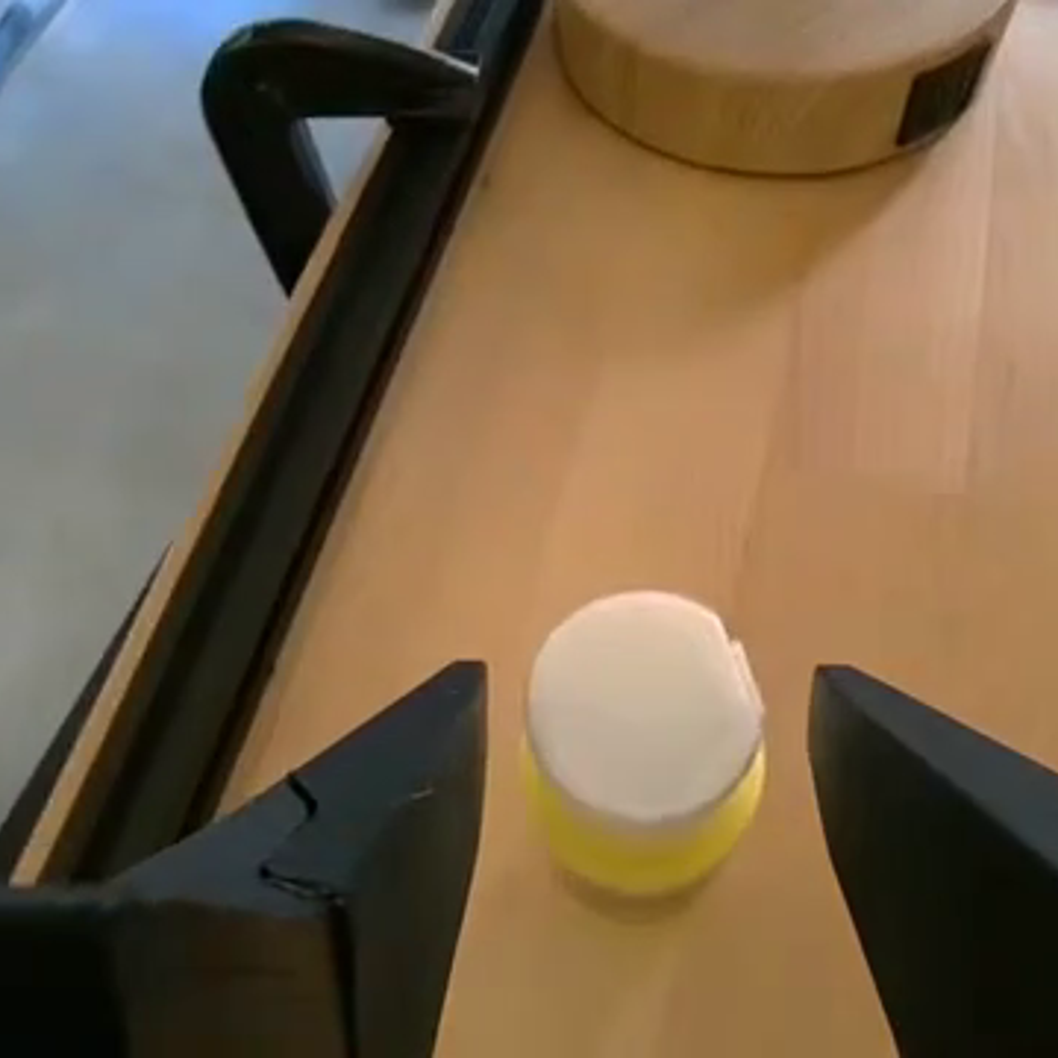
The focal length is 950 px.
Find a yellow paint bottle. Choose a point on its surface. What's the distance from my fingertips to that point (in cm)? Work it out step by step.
Where the fingertips would meet: at (646, 705), depth: about 11.0 cm
Yellow paint bottle: at (645, 721), depth: about 10.5 cm
Forward = object depth - fingertip depth = 10.5 - 11.0 = -0.5 cm
Right of the fingertips: about -0.1 cm
Down from the fingertips: about 0.1 cm
Total distance = sqrt(forward^2 + right^2 + down^2) = sqrt((-0.5)^2 + (-0.1)^2 + 0.1^2) = 0.5 cm
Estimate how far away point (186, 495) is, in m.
1.24
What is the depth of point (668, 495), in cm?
22.9
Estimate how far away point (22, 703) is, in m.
1.11
